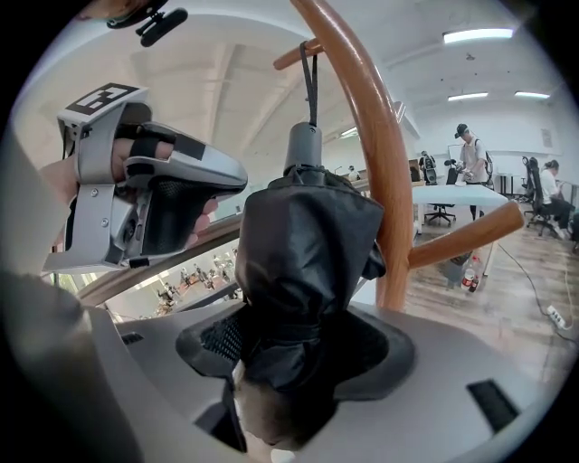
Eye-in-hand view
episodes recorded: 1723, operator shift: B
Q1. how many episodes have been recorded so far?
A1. 1723 episodes

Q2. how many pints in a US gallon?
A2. 8 pints

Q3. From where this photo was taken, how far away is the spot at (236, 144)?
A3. 4.68 m

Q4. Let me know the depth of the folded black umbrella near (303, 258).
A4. 0.07 m

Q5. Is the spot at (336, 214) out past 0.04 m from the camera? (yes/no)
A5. yes

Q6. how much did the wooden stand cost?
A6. Can't tell from a photo.

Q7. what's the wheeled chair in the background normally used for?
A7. Sitting at a desk.

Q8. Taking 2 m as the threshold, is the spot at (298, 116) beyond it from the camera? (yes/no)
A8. yes

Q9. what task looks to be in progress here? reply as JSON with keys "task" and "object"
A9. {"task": "hanging on or taking off a wooden rack", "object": "folded black umbrella"}

